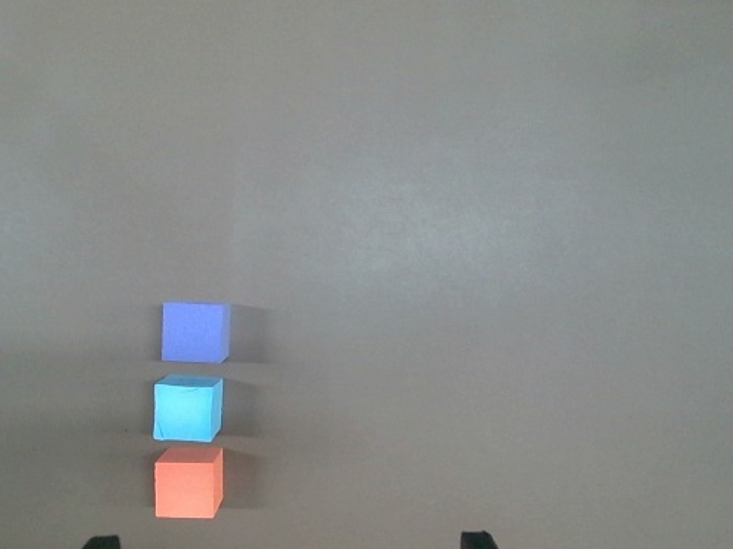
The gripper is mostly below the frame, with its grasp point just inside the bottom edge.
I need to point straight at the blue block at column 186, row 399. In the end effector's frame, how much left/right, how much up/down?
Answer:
13.4 centimetres to the left / 5.7 centimetres down
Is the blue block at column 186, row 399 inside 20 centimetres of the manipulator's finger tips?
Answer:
no
